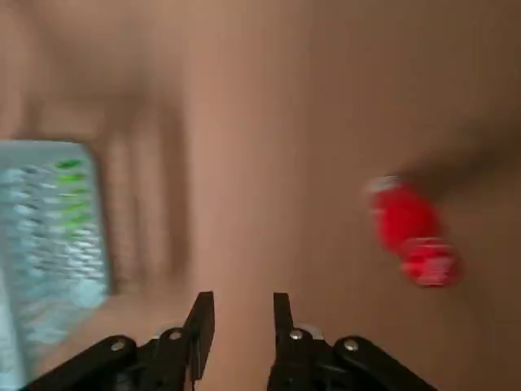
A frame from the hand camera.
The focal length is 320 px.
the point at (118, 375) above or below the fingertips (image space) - Below.
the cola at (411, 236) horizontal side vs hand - Right.
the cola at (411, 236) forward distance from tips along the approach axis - 0.084m.
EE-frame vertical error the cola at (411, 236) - Up by 0.015m.
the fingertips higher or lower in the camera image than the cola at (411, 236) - Lower.
